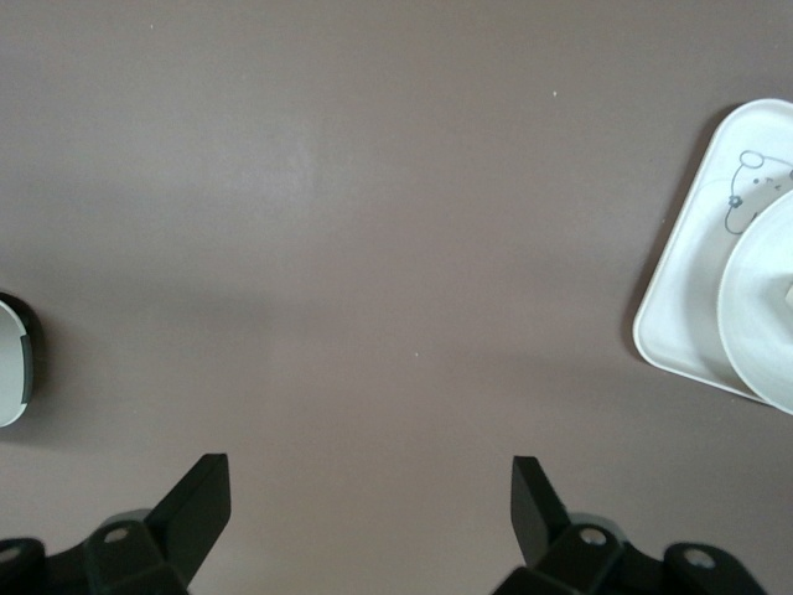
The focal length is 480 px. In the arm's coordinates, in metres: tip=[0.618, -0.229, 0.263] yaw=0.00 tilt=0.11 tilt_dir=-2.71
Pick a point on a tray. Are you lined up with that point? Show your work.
Tray: pixel (745, 172)
Spot straight below the gripper: (419, 332)
Error right in the picture ≈ 0.260 m
Error up in the picture ≈ 0.130 m
Picture right, in the arm's axes = (cos(yaw), sin(yaw)) = (cos(0.00), sin(0.00)) = (1.000, 0.000)
Picture up, in the arm's axes = (-sin(yaw), cos(yaw)) = (0.000, 1.000)
Move = error right × picture right + error up × picture up = 0.260 × (1.000, 0.000) + 0.130 × (0.000, 1.000) = (0.260, 0.130) m
New position = tip + move = (0.618, -0.229) + (0.260, 0.130) = (0.878, -0.099) m
Distance to move = √(0.260² + 0.130²) = 0.291 m
Lined up (within 0.02 m)? 0.291 ≥ 0.02, so no
